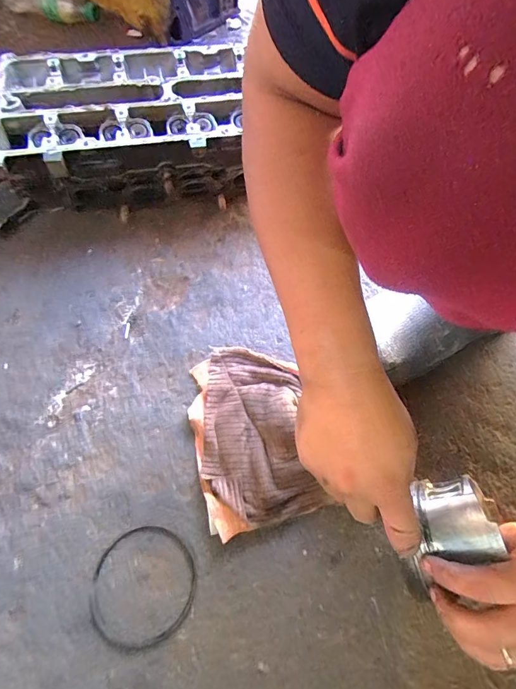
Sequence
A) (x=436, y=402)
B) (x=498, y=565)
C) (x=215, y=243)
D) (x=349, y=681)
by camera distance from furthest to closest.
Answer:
(x=215, y=243) → (x=436, y=402) → (x=349, y=681) → (x=498, y=565)

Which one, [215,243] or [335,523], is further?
[215,243]

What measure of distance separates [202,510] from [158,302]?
261 millimetres

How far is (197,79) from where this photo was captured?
0.53 m

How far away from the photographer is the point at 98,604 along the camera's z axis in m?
0.40

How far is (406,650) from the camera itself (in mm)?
389

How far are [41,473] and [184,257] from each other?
30.9 cm

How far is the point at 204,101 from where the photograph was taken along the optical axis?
0.51m

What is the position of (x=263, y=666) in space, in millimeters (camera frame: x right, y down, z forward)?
(7, 287, 386)

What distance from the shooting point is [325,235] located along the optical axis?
0.930 ft

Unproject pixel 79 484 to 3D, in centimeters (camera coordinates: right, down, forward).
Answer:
(-18.6, 14.3, 44.4)

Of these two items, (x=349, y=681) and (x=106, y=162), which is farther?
(x=106, y=162)

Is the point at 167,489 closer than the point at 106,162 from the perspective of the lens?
Yes

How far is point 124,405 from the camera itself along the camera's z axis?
0.48 m

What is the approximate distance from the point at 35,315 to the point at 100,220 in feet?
0.55

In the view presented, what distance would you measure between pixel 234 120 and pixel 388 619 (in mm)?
600

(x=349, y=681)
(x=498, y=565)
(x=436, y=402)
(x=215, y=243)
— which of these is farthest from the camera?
(x=215, y=243)

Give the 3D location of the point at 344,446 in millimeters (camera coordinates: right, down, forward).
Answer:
(63, 71, 290)

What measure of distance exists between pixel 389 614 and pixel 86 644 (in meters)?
0.28

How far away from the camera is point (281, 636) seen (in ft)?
1.29

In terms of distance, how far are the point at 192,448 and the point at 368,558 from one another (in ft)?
0.70

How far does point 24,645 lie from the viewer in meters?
0.39

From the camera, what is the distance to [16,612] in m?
0.40
